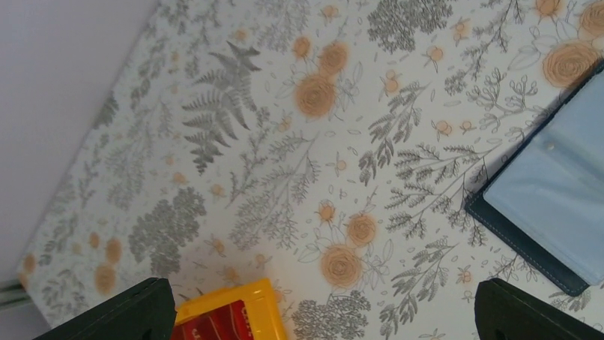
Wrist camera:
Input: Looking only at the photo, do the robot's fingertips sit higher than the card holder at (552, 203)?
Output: No.
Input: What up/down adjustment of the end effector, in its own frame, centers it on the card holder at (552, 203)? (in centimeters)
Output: Down: 4.8 cm.
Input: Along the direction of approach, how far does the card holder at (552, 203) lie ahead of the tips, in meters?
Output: Approx. 0.145 m.
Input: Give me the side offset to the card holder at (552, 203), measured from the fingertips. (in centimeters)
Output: Right: 17.4 cm.
